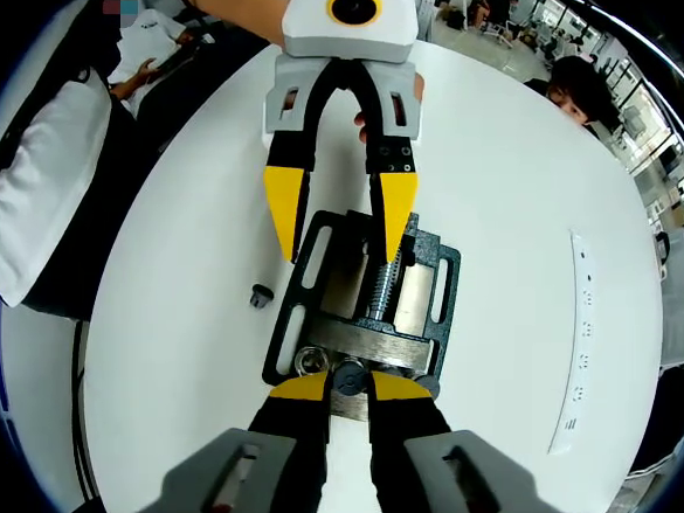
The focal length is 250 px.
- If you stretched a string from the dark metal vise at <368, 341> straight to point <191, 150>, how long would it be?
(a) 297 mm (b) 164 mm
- a
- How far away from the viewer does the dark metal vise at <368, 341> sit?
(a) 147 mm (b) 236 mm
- a
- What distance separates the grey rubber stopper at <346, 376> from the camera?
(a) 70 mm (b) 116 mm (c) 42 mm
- b
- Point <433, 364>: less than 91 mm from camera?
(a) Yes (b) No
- b
